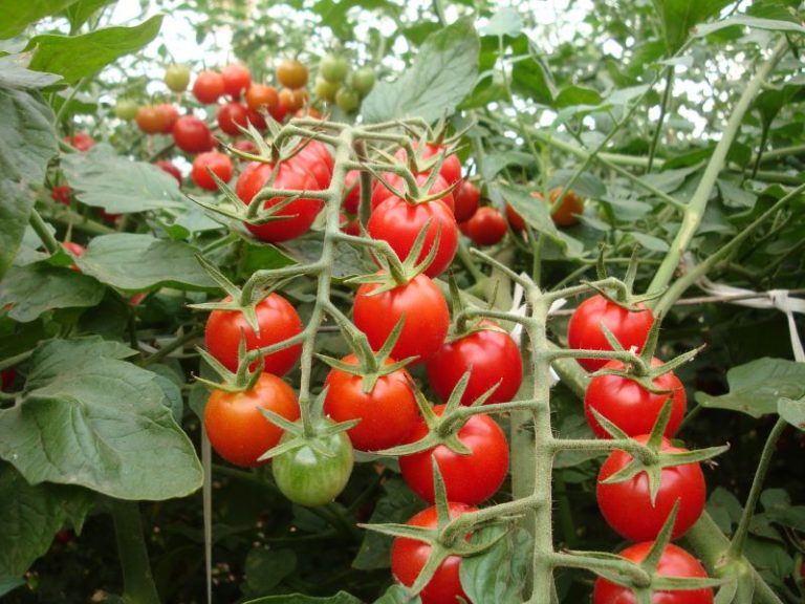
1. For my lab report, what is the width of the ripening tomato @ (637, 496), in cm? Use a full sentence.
The real-world width of the ripening tomato @ (637, 496) is close to 2.8 cm.
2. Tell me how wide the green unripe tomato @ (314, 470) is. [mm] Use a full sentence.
A grasp on the green unripe tomato @ (314, 470) requires a jaw opening of about 21 mm.
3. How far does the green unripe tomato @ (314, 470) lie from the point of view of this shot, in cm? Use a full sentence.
The distance from the camera to the green unripe tomato @ (314, 470) is 28.6 cm.
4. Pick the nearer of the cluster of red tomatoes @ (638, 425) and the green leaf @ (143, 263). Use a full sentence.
Measured from the camera, the closer of the cluster of red tomatoes @ (638, 425) and the green leaf @ (143, 263) is the cluster of red tomatoes.
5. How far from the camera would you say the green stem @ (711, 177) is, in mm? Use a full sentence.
Relative to the camera, the green stem @ (711, 177) sits at a depth of 438 mm.
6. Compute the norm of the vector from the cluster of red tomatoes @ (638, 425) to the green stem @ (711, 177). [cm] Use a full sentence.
Taking depth into account, the cluster of red tomatoes @ (638, 425) and the green stem @ (711, 177) are 15.6 cm apart.
